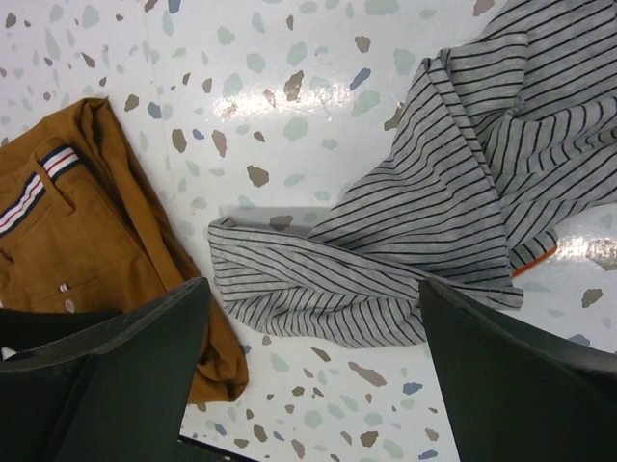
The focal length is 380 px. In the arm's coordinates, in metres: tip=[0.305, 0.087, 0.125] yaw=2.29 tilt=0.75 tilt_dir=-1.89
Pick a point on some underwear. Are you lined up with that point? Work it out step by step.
Underwear: at (405, 221)
Going straight down, the gripper lands at: (378, 232)
Offset right in the image: about 0.016 m
Offset up in the image: about 0.008 m
Image right, in the arm's axes = (cos(yaw), sin(yaw)) = (cos(2.29), sin(2.29)) = (-0.659, 0.752)
Image up, in the arm's axes = (-sin(yaw), cos(yaw)) = (-0.752, -0.659)
Move = offset right * image right + offset up * image up = 0.016 * (-0.659, 0.752) + 0.008 * (-0.752, -0.659) = (-0.017, 0.007) m
New position = tip + move = (0.305, 0.087) + (-0.017, 0.007) = (0.288, 0.094) m
Distance to move = sqrt((-0.017)^2 + 0.007^2) = 0.018 m
Lined up (within 0.02 m)? 0.018 < 0.02, so yes
